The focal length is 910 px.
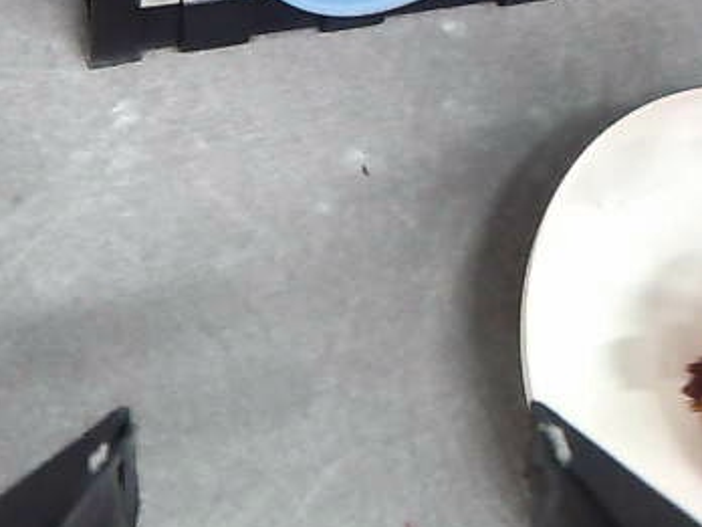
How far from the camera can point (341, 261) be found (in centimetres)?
29.5

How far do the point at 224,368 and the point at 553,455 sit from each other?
0.571ft

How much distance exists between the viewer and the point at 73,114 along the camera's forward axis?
0.939 ft

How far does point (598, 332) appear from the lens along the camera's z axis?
1.005ft

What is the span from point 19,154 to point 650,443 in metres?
0.218

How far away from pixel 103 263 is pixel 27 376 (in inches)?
1.54

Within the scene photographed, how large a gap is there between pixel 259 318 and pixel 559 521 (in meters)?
0.183

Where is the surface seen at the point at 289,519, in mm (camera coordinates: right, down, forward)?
(-18, 73, 267)

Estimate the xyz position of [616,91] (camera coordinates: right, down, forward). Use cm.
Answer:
(10.1, -6.5, 34.8)

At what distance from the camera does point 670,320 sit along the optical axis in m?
0.317

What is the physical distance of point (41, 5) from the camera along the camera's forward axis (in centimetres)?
29.4

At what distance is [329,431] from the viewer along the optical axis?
278 mm

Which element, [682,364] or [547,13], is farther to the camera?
[547,13]

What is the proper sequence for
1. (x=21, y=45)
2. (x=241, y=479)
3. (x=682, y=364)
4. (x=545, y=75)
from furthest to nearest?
(x=545, y=75) > (x=682, y=364) > (x=21, y=45) > (x=241, y=479)

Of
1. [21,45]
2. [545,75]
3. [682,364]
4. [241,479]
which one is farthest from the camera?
[545,75]

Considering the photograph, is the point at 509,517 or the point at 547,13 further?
the point at 547,13

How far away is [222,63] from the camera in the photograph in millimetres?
306

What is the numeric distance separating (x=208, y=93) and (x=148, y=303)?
7.5 cm

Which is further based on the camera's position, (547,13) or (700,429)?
(547,13)

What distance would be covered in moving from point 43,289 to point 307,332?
80 mm

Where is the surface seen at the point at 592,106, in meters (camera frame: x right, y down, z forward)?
(0.090, -0.059, 0.343)

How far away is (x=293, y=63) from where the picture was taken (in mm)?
314

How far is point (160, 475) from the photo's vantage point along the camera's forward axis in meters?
0.260
